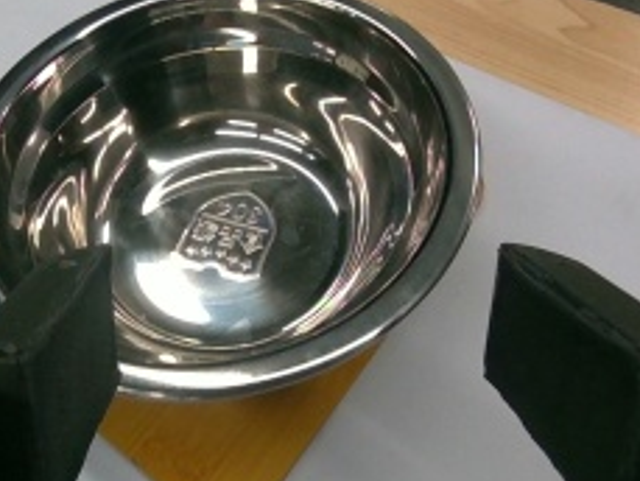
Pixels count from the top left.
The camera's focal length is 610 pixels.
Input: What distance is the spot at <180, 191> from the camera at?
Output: Estimated at 20cm.
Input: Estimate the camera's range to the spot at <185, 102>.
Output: That's 20cm.
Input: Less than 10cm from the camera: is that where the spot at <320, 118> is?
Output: no
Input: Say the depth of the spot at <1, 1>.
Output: 27cm.
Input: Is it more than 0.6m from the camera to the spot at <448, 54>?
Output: no
